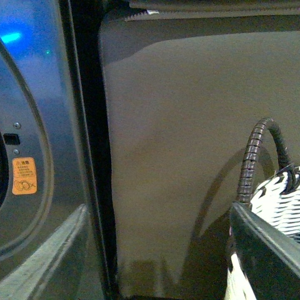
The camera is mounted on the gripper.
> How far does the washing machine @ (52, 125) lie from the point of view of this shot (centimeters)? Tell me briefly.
The estimated depth of the washing machine @ (52, 125) from the camera is 28.4 cm.
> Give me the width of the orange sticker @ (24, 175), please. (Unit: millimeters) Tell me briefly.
To fit around the orange sticker @ (24, 175), the fingers should spread 32 mm.
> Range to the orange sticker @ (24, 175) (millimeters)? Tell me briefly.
Measured from the camera, the orange sticker @ (24, 175) is 322 mm away.
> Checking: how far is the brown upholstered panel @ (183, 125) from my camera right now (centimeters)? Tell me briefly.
Looking through the camera, the brown upholstered panel @ (183, 125) is about 28.5 cm away.
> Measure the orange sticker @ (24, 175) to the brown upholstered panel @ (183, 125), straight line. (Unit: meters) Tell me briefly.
As the crow flies, the orange sticker @ (24, 175) to the brown upholstered panel @ (183, 125) is 0.211 m.
